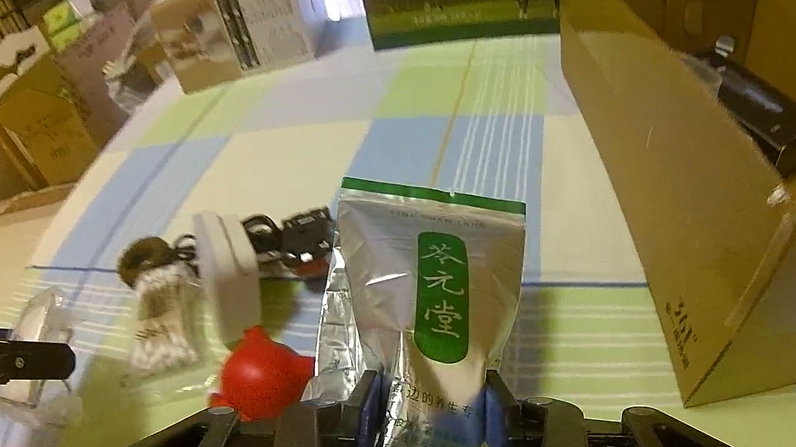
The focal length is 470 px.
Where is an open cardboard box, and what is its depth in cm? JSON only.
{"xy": [710, 225], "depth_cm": 15.7}
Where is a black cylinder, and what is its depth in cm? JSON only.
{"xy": [767, 119], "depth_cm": 25.8}
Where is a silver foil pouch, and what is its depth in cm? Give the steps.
Pixel: (449, 300)
Opposite edges: (320, 336), (496, 363)
Span in pixels = sqrt((496 - 320)**2 + (363 - 336)**2) = 178 px
Real span ~ 5.2 cm
Depth = focal length * real span / span in pixels = 470 * 5.2 / 178 = 13.7 cm
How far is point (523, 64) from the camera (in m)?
0.42
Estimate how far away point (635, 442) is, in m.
0.08
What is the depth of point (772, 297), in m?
0.12
